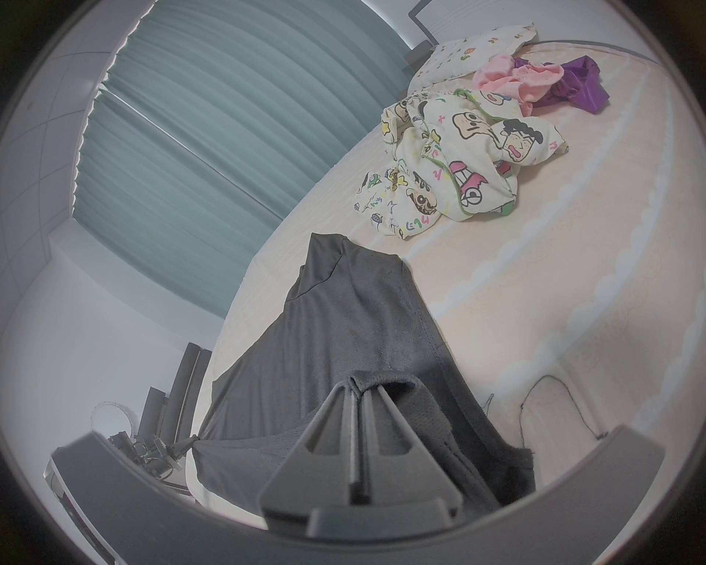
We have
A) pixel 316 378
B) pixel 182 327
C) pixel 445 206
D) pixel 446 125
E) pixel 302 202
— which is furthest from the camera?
pixel 182 327

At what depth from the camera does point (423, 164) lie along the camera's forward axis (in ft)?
0.59

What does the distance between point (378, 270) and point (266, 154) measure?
1.51 m

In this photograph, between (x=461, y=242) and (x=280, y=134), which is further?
(x=280, y=134)

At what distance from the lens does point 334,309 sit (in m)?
0.24

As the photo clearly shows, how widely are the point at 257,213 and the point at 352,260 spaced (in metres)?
1.57

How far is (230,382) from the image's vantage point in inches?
14.69

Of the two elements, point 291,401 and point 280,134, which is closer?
point 291,401

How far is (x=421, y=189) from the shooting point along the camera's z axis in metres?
0.20

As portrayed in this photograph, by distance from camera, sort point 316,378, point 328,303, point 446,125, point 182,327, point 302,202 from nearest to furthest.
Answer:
1. point 446,125
2. point 316,378
3. point 328,303
4. point 302,202
5. point 182,327

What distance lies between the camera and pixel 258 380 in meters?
0.29

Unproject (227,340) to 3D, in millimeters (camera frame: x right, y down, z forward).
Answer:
(-511, 235, 670)

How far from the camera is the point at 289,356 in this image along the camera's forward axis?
25.9 centimetres

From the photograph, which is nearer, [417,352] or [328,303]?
[417,352]

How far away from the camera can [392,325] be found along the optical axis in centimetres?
16.5

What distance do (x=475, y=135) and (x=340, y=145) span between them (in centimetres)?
145.1

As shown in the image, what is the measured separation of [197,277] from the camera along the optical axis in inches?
69.11

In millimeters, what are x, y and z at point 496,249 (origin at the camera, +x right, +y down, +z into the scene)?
(121, -28, 137)

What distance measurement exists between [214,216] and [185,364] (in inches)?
59.76

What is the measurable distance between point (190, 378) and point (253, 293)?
1.72 m

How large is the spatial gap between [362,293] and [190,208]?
191.4 centimetres

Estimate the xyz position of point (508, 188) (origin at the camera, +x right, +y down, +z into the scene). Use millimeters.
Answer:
(129, -78, 120)

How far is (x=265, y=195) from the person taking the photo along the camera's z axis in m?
1.38
